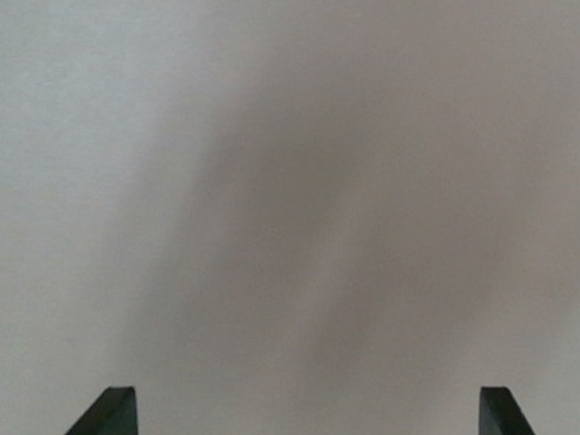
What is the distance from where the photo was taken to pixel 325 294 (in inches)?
16.93

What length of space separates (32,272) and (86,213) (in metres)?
0.05

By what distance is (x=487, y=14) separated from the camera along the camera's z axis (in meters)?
0.41

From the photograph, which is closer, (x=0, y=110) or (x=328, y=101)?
(x=0, y=110)

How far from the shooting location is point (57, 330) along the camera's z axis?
0.40 meters

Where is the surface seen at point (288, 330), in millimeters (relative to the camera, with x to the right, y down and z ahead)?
(0, 81, 431)

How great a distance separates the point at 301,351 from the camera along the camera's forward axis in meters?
0.44

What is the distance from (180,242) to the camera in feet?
1.31

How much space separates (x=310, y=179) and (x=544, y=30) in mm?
212

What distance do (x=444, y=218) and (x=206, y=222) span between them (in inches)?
6.96

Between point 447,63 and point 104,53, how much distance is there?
0.764ft

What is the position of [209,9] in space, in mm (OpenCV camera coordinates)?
(-52, -133, 370)

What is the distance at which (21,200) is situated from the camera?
37.6cm

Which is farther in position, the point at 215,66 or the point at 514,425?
the point at 215,66

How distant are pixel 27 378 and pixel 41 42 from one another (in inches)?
8.49

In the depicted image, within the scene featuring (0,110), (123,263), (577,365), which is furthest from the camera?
(577,365)

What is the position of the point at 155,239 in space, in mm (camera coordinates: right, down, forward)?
(-89, 14, 397)

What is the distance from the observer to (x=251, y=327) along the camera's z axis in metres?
0.42

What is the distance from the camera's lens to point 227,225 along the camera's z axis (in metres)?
0.40

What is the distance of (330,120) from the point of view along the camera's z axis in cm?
40.0

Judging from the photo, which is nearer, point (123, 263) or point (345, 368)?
point (123, 263)

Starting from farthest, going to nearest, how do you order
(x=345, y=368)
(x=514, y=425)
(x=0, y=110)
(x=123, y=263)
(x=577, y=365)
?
(x=577, y=365), (x=345, y=368), (x=123, y=263), (x=0, y=110), (x=514, y=425)

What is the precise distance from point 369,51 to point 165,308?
225 millimetres
